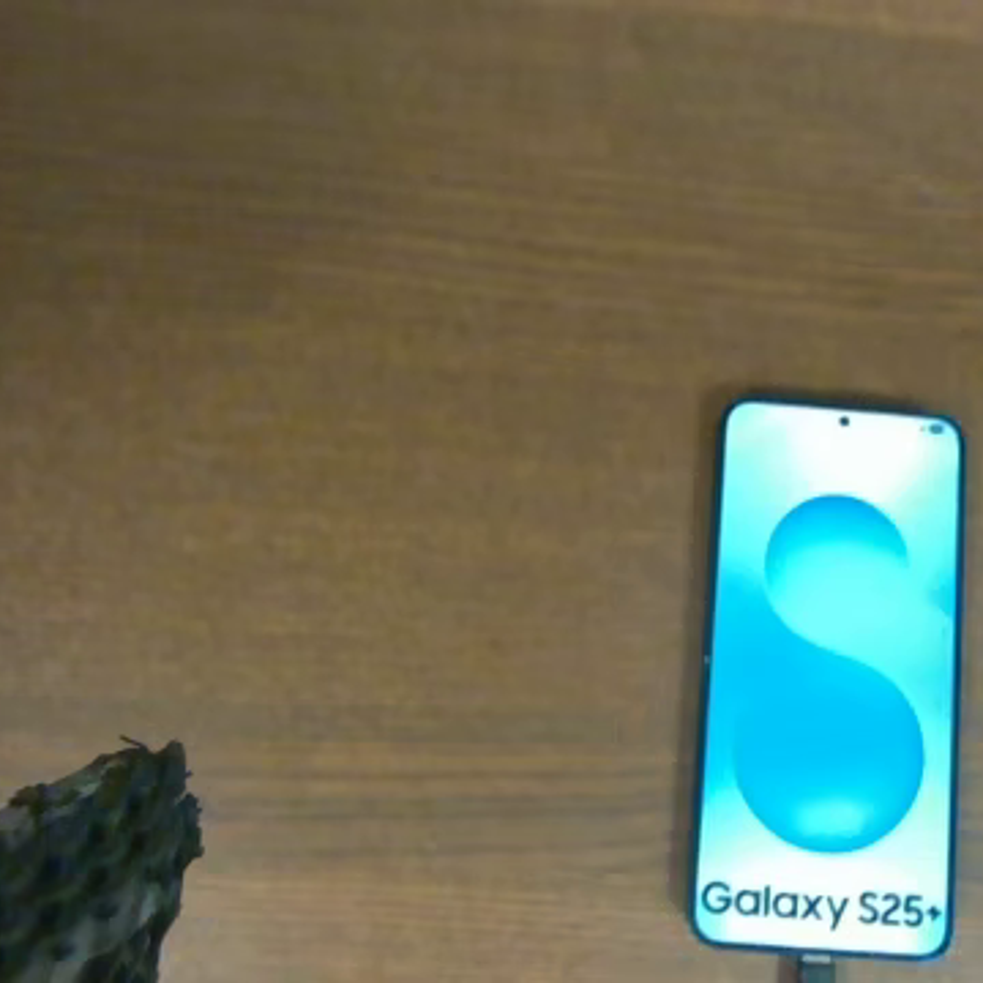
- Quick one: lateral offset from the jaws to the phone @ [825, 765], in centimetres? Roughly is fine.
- Should be 6 centimetres to the right.
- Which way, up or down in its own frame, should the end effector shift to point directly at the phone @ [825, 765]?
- Move the gripper down.
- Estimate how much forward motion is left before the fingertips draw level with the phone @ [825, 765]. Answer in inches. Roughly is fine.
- Around 5 inches forward.
